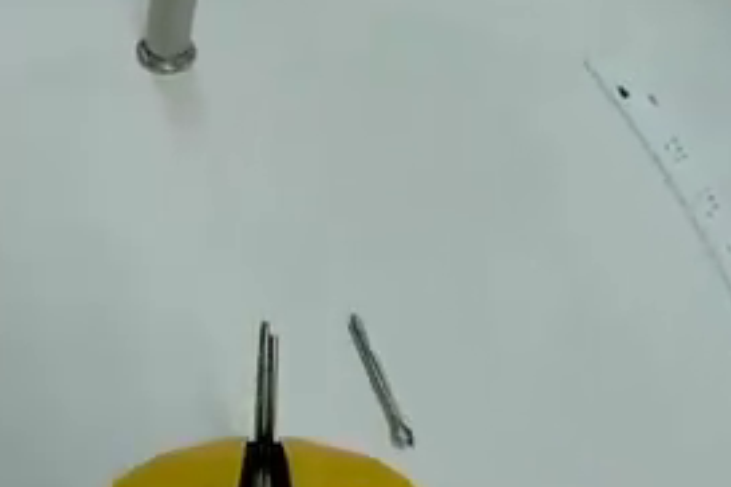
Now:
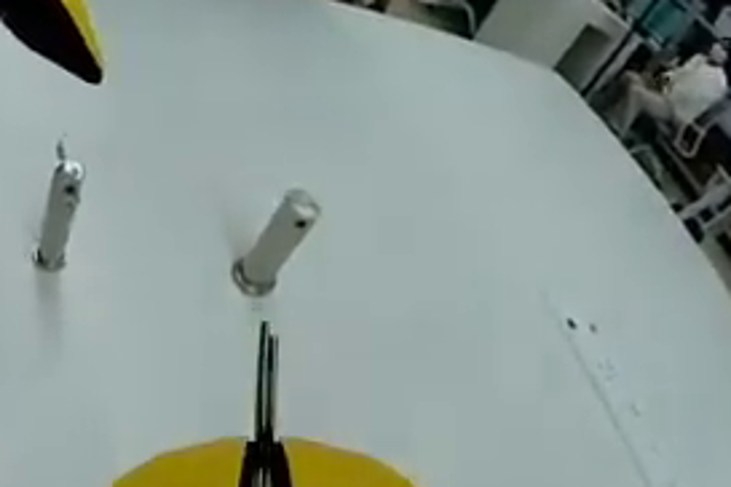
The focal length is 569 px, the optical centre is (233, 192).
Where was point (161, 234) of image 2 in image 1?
[55, 26]
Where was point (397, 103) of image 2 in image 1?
out of view
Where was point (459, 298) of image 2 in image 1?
[465, 60]
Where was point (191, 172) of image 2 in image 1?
out of view
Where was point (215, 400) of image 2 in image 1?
[106, 204]
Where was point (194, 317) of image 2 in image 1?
[86, 109]
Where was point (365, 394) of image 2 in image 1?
[325, 181]
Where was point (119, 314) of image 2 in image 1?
out of view
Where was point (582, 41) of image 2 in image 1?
out of view
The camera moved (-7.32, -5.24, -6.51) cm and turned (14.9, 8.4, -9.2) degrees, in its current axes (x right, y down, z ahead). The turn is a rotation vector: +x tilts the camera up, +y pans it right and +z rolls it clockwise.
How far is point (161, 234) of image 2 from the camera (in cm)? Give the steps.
Match in image 1: (55, 26)
Lens distortion: too large to triangulate
Depth ≈ 31.9 cm
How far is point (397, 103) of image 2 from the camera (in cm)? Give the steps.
Match in image 1: out of view, so can't triangulate
Depth ≈ 55.7 cm
